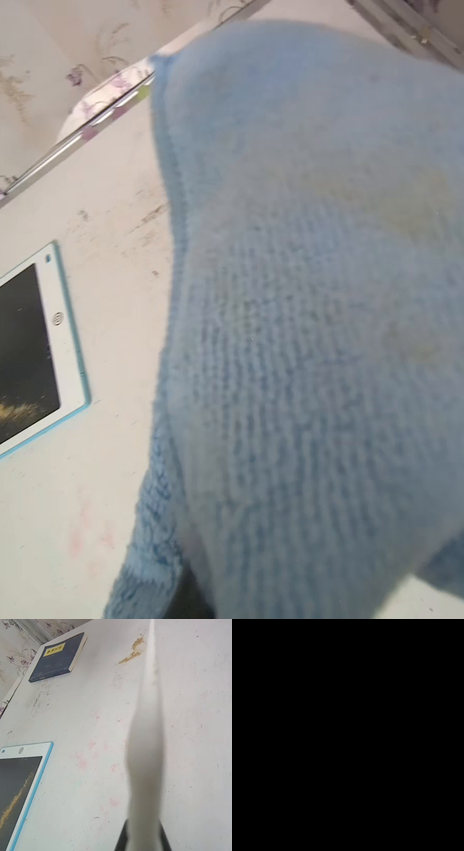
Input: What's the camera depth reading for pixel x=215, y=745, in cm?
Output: Roughly 23.1 centimetres.
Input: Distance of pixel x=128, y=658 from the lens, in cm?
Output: 41.7 centimetres, roughly.
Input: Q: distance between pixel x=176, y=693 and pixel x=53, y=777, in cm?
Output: The distance is about 25.1 centimetres.
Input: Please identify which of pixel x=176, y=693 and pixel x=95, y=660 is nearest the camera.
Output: Pixel x=176, y=693 is the nearer one.
